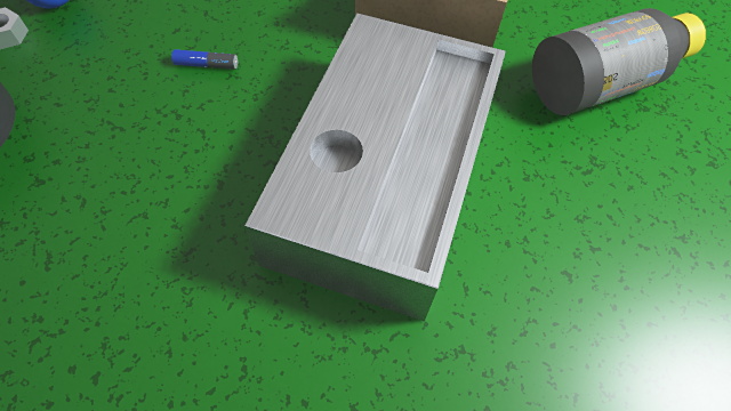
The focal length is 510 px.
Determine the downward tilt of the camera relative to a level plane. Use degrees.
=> about 59°
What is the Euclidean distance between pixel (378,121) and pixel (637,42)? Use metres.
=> about 0.177 m
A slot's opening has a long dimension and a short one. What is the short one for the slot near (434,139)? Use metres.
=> about 0.035 m
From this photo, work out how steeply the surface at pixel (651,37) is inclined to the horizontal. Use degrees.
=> about 23°
